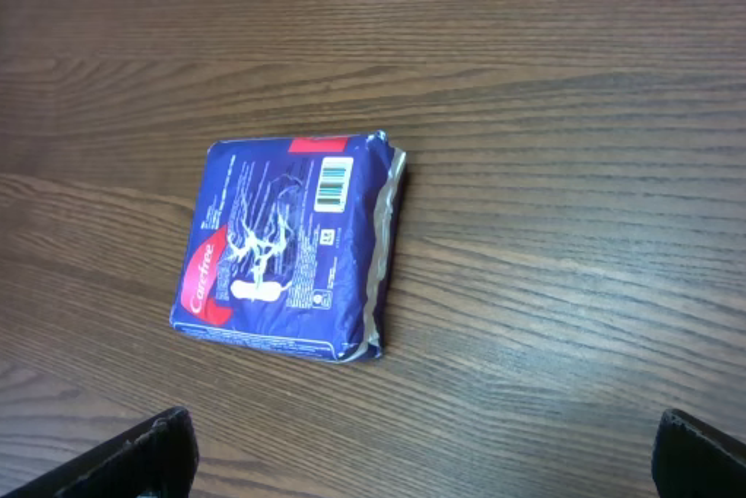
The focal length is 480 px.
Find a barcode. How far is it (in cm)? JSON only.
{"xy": [336, 165], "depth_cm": 26.7}
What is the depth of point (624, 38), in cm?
29.0
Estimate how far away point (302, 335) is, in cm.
25.2
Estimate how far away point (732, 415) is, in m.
0.231
